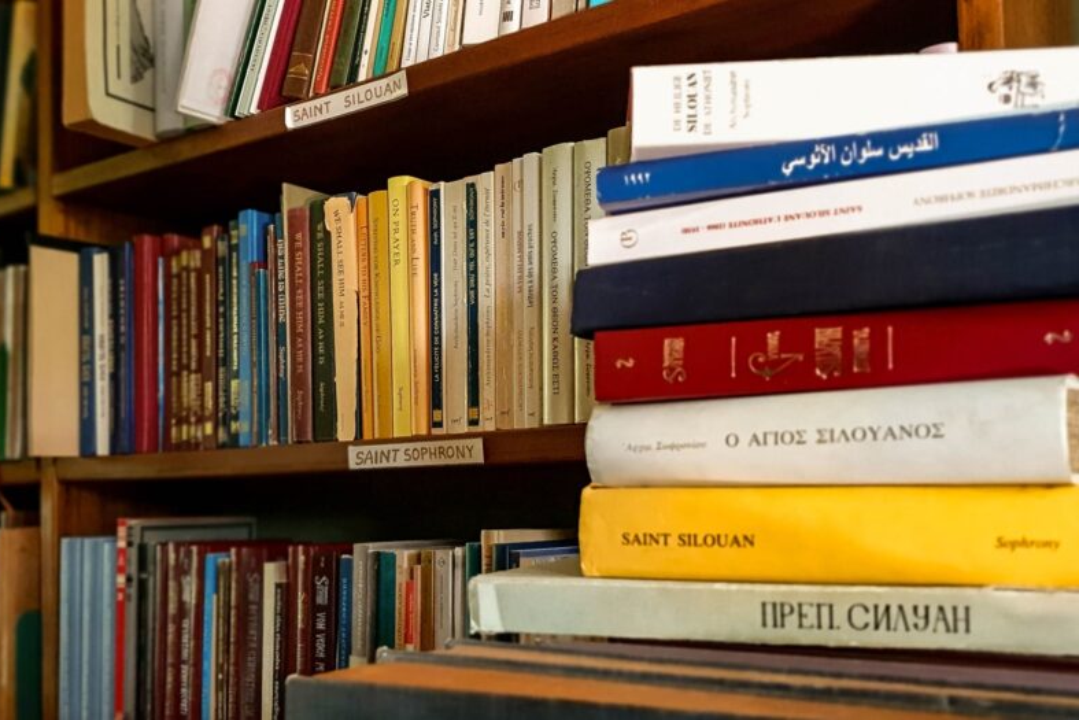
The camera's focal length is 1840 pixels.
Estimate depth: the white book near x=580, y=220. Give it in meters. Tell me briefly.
In camera coordinates, the white book near x=580, y=220 has a depth of 1.464 m.

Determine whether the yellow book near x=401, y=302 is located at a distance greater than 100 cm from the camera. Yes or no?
Yes.

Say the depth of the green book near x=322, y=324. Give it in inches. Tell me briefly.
The distance from the camera to the green book near x=322, y=324 is 63.1 in.

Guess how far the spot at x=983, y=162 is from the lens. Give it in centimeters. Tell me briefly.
The camera sees the spot at x=983, y=162 at a depth of 116.9 cm.

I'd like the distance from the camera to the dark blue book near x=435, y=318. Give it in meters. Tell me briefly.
From the viewpoint of this photo, the dark blue book near x=435, y=318 is 1.539 m away.

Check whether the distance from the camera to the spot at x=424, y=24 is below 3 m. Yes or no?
Yes.

